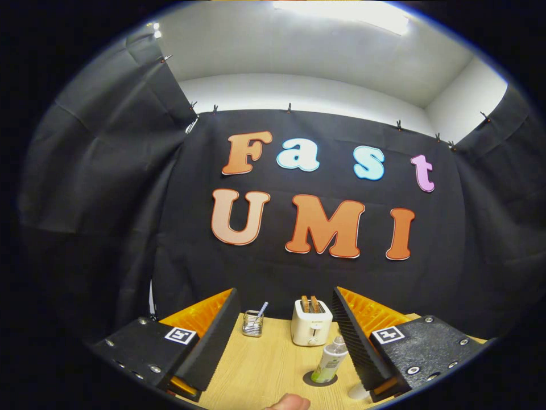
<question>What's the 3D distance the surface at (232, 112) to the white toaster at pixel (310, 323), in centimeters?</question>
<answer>I'd say 145.2 centimeters.</answer>
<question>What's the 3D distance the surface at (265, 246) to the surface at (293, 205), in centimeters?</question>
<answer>I'd say 24.3 centimeters.</answer>
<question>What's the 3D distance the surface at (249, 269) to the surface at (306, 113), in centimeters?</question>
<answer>I'd say 113.0 centimeters.</answer>
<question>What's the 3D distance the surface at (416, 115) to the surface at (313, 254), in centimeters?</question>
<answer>I'd say 241.1 centimeters.</answer>
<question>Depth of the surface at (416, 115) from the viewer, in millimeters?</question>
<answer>Roughly 1578 millimeters from the viewpoint.</answer>
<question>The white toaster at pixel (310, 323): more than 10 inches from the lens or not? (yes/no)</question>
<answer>Yes</answer>
